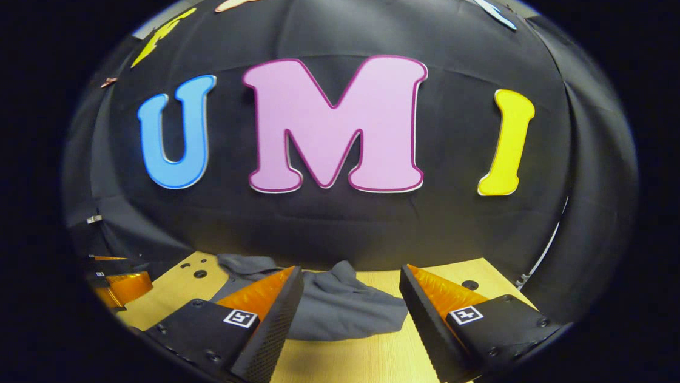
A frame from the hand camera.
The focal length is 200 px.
Tell me how far into the scene the garment located at 335,306 sits, measured from the camera.
a. 20 centimetres
b. 91 centimetres
c. 42 centimetres
d. 9 centimetres
Answer: c
Tell me how far into the scene pixel 296,147 sits, measured from the camera.
a. 69 centimetres
b. 36 centimetres
Answer: b
Tell me how far into the scene pixel 370,83 sits, measured from the camera.
a. 9 centimetres
b. 17 centimetres
c. 5 centimetres
d. 31 centimetres
Answer: d
Tell me how far into the scene pixel 480,109 sits, measured from the camera.
a. 31 centimetres
b. 21 centimetres
Answer: a
Tell me how far into the scene pixel 446,271 sits, measured from the camera.
a. 6 centimetres
b. 12 centimetres
c. 25 centimetres
d. 53 centimetres
Answer: d
Tell me how far into the scene pixel 370,178 sits, measured from the camera.
a. 56 centimetres
b. 39 centimetres
Answer: b
Answer this for the image: pixel 281,53 closer to the camera than pixel 431,233?
a. No
b. Yes
Answer: b
